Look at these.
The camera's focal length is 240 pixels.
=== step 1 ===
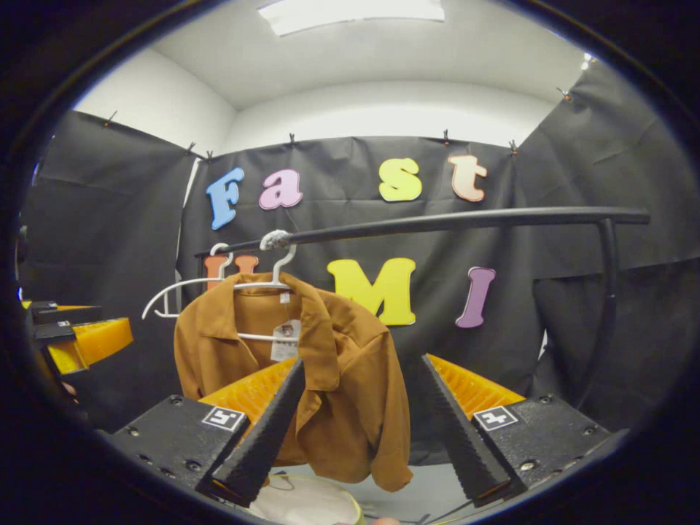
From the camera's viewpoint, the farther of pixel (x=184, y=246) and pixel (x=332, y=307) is pixel (x=184, y=246).
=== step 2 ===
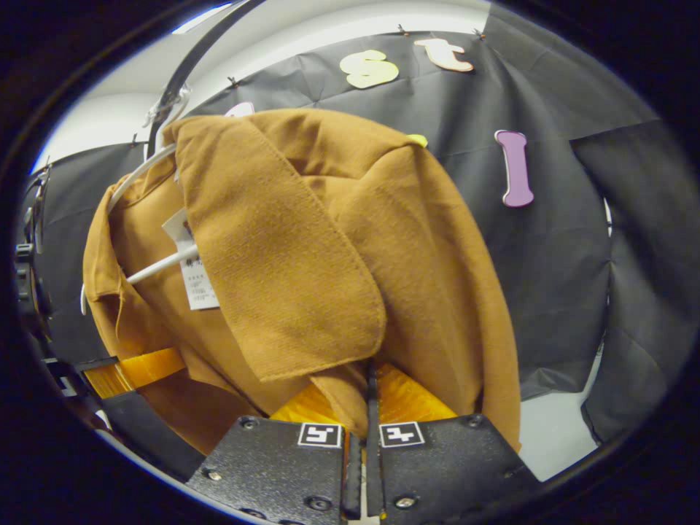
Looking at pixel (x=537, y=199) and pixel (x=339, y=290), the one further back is pixel (x=537, y=199).
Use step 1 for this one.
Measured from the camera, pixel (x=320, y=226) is 100.1 centimetres away.
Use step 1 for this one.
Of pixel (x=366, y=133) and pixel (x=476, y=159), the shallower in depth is pixel (x=476, y=159).
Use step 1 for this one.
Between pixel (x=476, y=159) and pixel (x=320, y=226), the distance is 97.8 centimetres.
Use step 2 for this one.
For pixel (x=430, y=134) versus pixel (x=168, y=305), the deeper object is pixel (x=430, y=134).
